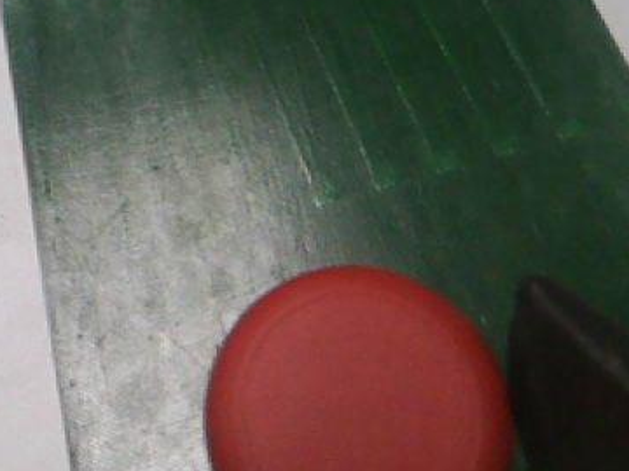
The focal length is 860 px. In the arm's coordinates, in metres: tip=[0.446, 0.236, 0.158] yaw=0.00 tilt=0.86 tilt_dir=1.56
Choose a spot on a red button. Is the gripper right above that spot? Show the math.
Red button: at (360, 410)
Where the gripper would land: (257, 355)
Gap right in the image ≈ 0.012 m
Gap up in the image ≈ -0.009 m
Image right, in the arm's axes = (cos(yaw), sin(yaw)) = (cos(0.00), sin(0.00)) = (1.000, 0.000)
Image up, in the arm's axes = (-sin(yaw), cos(yaw)) = (0.000, 1.000)
Move = gap right · image right + gap up · image up = 0.012 · (1.000, 0.000) + (-0.009) · (0.000, 1.000) = (0.012, -0.009) m
Target = tip + move = (0.446, 0.236) + (0.012, -0.009) = (0.458, 0.227) m
Length of the move = √(0.012² + (-0.009)²) = 0.015 m
Lined up (within 0.02 m)? 0.015 < 0.02, so yes
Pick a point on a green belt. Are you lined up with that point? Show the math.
Green belt: at (259, 70)
Where the gripper would land: (257, 355)
Gap right in the image ≈ 0.003 m
Gap up in the image ≈ 0.086 m
Image right, in the arm's axes = (cos(yaw), sin(yaw)) = (cos(0.00), sin(0.00)) = (1.000, 0.000)
Image up, in the arm's axes = (-sin(yaw), cos(yaw)) = (0.000, 1.000)
Move = gap right · image right + gap up · image up = 0.003 · (1.000, 0.000) + 0.086 · (0.000, 1.000) = (0.003, 0.086) m
Target = tip + move = (0.446, 0.236) + (0.003, 0.086) = (0.449, 0.322) m
Length of the move = √(0.003² + 0.086²) = 0.086 m
Lined up (within 0.02 m)? 0.086 ≥ 0.02, so no
